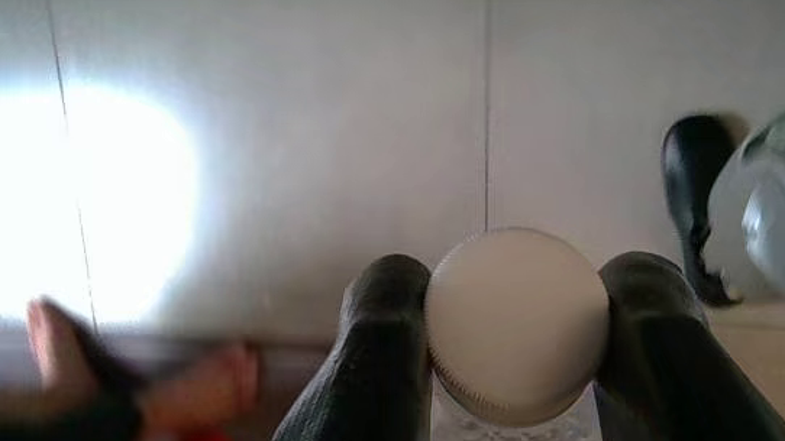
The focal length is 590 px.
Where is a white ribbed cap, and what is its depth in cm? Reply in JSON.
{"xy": [516, 304], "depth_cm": 8.7}
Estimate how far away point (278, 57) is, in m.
0.677
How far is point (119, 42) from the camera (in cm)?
73.1
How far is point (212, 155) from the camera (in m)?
0.721
